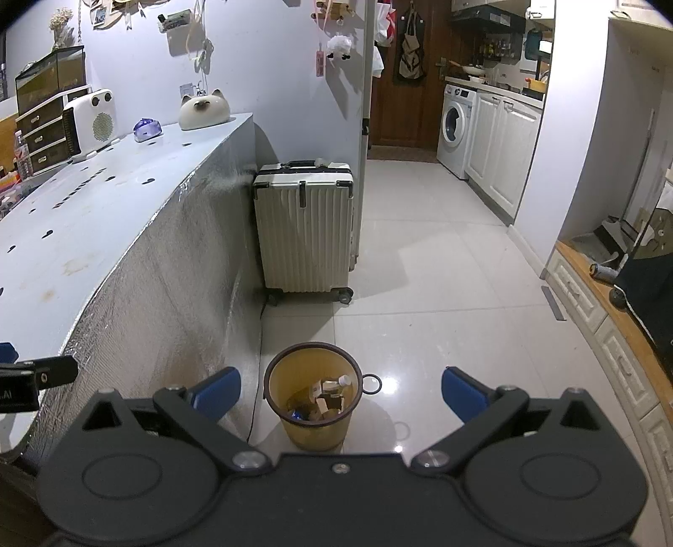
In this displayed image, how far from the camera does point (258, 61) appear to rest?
853mm

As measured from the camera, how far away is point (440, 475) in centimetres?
5.1

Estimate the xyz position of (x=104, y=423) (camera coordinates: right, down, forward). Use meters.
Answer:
(-0.071, 0.039, 0.067)

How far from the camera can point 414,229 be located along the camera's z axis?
5.935 feet

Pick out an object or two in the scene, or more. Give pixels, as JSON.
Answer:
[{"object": "bin", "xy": [312, 393]}]

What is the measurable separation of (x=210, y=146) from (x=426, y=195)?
6.187ft

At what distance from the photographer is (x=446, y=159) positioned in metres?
2.682

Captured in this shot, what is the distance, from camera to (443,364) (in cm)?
109.4

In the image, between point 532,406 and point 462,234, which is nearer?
point 532,406

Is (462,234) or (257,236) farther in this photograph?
(462,234)

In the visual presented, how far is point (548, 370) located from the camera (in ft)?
3.439

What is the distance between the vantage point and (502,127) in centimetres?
170.9

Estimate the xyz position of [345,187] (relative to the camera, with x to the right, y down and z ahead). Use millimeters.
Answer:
(4, -341, 981)

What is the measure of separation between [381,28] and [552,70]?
1.717 metres

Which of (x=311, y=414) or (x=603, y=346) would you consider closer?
(x=311, y=414)

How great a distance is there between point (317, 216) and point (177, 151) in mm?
536

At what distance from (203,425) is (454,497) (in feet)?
0.192

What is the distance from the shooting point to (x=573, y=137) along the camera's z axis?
42.42 inches
